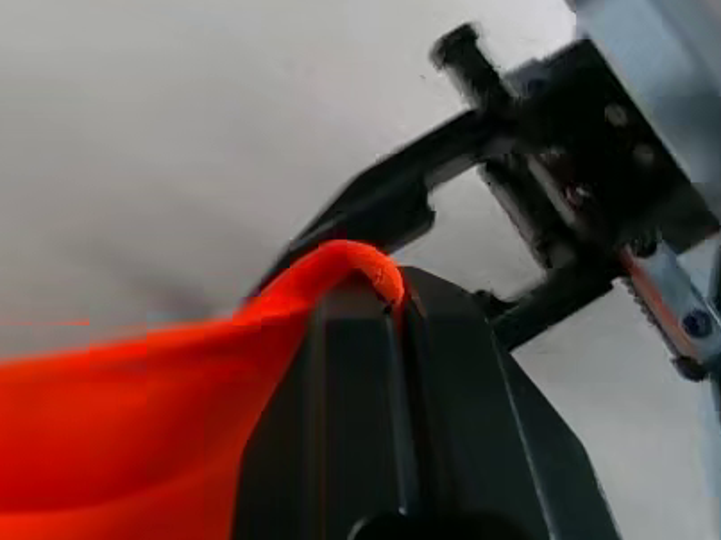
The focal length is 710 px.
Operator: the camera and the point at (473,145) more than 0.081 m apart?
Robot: Yes
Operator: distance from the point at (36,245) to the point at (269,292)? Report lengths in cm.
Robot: 15 cm
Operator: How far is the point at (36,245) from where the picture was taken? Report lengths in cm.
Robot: 21 cm
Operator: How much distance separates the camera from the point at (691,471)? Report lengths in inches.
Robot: 12 in
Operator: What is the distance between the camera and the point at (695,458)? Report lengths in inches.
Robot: 12 in
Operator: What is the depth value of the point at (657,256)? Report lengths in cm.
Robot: 15 cm
